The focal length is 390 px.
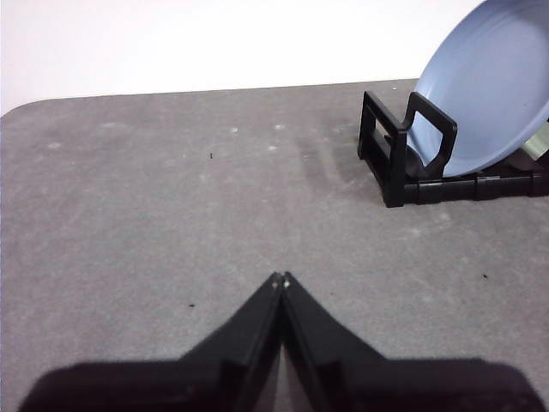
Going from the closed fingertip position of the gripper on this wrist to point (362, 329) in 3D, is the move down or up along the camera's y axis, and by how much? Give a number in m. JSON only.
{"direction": "down", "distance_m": 0.053}

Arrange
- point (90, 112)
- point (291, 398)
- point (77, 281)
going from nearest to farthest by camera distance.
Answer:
point (291, 398) → point (77, 281) → point (90, 112)

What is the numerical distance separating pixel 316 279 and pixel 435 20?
1.968ft

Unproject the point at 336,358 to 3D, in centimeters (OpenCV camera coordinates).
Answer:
(1.1, 3.0, 7.8)

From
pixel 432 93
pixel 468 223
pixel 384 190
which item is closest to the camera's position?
pixel 468 223

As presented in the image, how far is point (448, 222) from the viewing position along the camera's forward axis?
351mm

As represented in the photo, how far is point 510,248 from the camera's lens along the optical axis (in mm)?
318

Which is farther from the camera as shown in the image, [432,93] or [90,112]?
[90,112]

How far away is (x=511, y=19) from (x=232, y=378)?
1.491 ft

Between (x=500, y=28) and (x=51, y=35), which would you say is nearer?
(x=500, y=28)

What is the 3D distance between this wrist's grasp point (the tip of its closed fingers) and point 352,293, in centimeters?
16.2

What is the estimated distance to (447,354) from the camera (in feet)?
0.780

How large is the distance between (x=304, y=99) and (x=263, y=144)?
0.609 ft

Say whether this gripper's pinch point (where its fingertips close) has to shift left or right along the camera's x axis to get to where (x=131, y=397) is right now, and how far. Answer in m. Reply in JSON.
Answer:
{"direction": "left", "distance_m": 0.020}

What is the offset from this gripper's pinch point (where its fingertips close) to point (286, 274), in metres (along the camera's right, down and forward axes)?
(0.004, 0.025, 0.168)

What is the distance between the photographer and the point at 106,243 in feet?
1.104

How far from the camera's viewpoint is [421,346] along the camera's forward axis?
0.243m

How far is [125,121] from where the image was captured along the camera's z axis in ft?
1.904

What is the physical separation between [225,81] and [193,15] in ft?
0.378

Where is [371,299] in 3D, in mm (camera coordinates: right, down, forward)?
(64, 66, 278)

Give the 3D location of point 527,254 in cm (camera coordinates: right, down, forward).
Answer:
(19.6, 3.8, 31.1)

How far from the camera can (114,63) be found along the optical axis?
663 millimetres

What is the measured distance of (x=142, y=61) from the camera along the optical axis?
2.188ft

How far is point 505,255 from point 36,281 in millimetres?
366

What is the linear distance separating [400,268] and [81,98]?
62.2 centimetres

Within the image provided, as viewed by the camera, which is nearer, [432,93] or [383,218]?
[383,218]

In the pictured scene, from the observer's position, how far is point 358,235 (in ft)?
1.111
